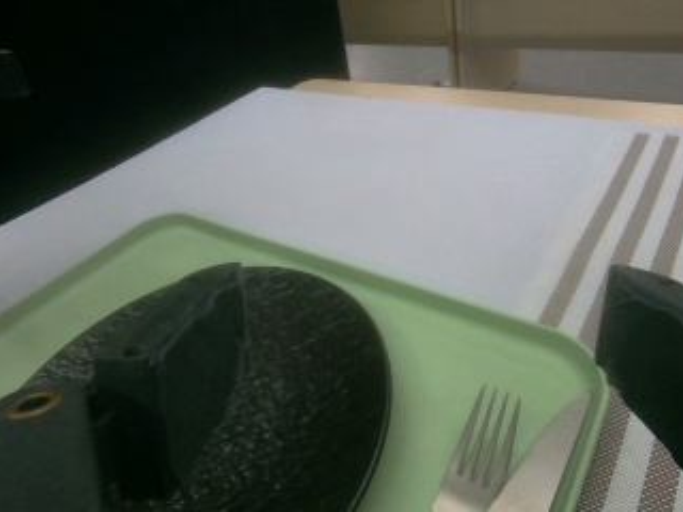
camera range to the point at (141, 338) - 7.2 centimetres.
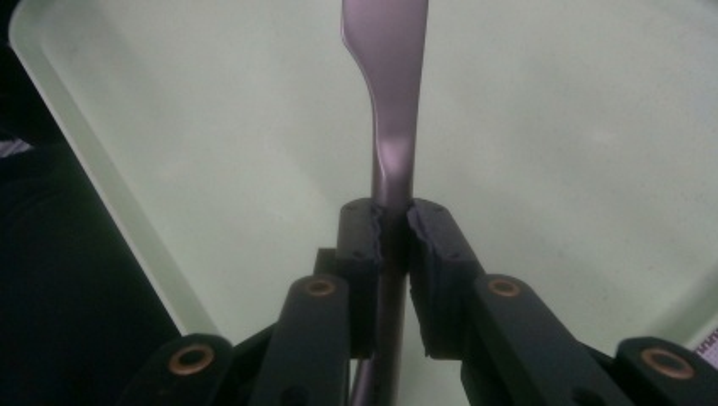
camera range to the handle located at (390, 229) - 8.4 centimetres.
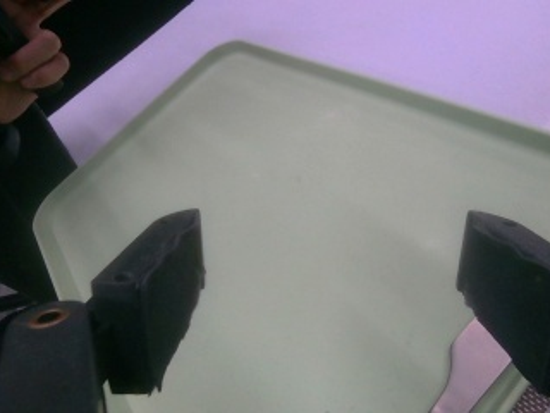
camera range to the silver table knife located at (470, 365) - 15.3 centimetres.
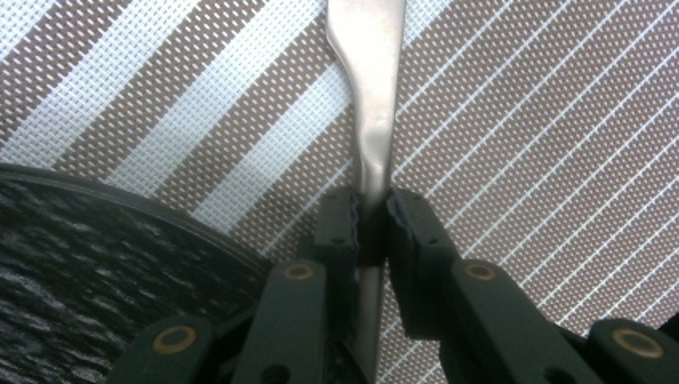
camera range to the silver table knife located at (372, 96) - 8.2 centimetres.
